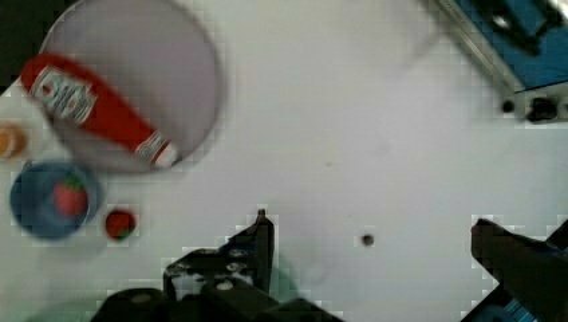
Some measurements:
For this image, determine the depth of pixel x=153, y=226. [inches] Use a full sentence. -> Relative to the camera, pixel x=153, y=226 sits at a depth of 24.3 inches.
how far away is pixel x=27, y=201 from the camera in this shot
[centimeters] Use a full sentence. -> The range from the camera to pixel x=27, y=201 is 54.7 centimeters.
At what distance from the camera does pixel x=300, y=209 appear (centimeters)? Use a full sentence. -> Looking through the camera, pixel x=300, y=209 is about 60.7 centimeters away.
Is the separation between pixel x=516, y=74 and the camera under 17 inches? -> Nope.
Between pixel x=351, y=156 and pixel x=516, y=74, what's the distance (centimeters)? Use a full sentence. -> The estimated distance from pixel x=516, y=74 to pixel x=351, y=156 is 25.7 centimeters.
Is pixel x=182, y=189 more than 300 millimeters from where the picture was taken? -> Yep.
